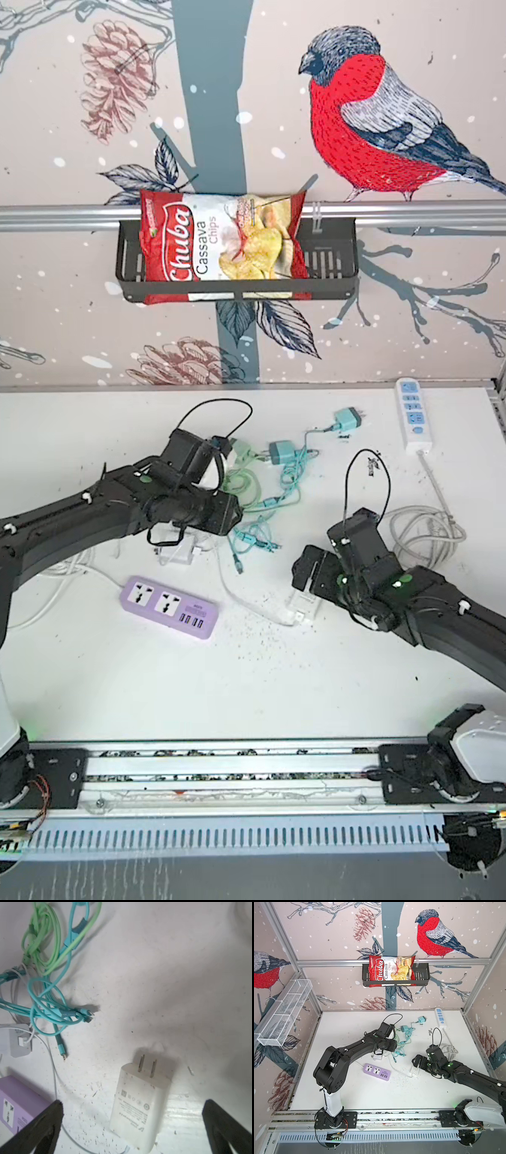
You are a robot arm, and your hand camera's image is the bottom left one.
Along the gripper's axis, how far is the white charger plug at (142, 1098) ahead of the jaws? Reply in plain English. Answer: 21 mm in the pointing direction.
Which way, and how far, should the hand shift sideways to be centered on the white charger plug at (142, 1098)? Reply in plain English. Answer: Maybe 9 mm right.
